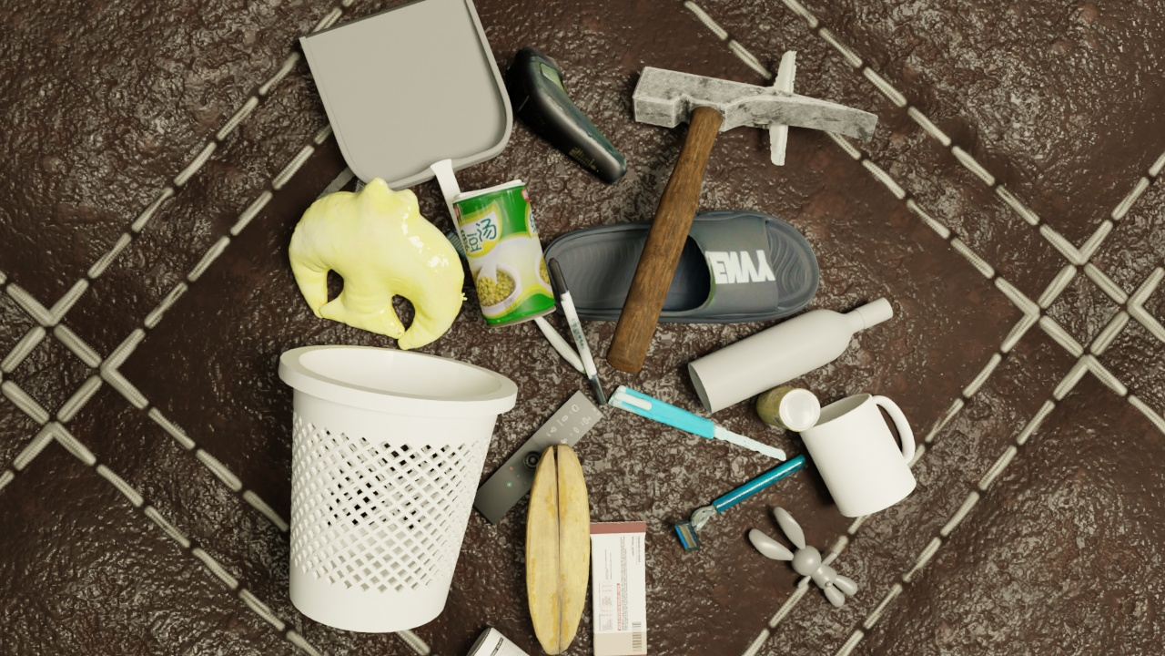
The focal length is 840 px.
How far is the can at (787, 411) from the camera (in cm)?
77.3
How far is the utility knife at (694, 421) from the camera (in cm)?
80.0
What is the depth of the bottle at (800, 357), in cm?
78.9
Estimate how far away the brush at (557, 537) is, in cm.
77.2
